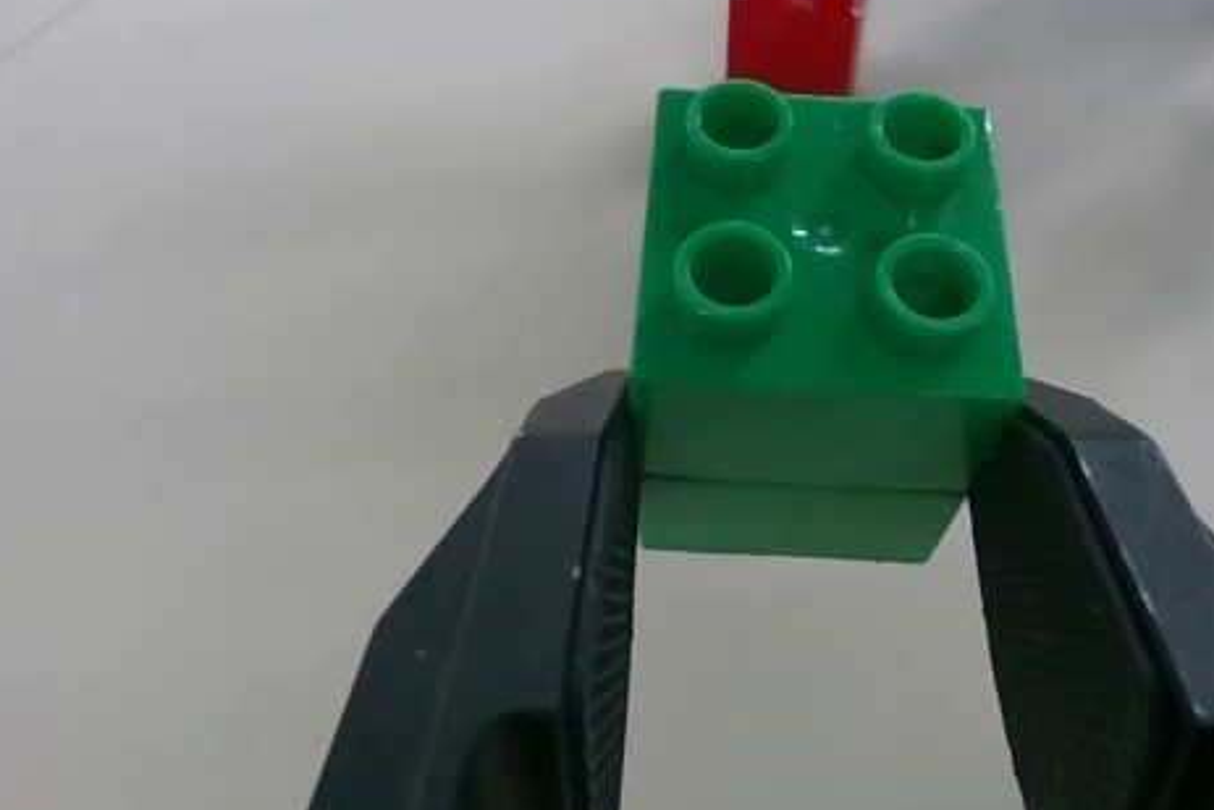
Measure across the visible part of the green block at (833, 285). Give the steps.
Real size: about 3.7 cm
Endpoints: (820, 483), (847, 101)
Size in the image = sqrt((847 - 820)^2 + (483 - 101)^2) = 383 px
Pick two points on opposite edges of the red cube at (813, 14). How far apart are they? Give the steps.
Real size: about 3.4 cm
Endpoints: (730, 1), (862, 23)
Size in the image = sqrt((862 - 730)^2 + (23 - 1)^2) = 134 px
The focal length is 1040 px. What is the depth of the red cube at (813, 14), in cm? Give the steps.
Distance = focal length * real size / size in the image = 1040 * 3.4 / 134 = 26.4 cm
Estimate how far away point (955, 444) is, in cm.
9.1
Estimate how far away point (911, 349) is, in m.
0.085
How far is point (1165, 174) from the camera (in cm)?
27.2
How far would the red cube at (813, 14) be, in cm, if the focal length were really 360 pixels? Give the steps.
Distance = focal length * real size / size in the image = 360 * 3.4 / 134 = 9.1 cm
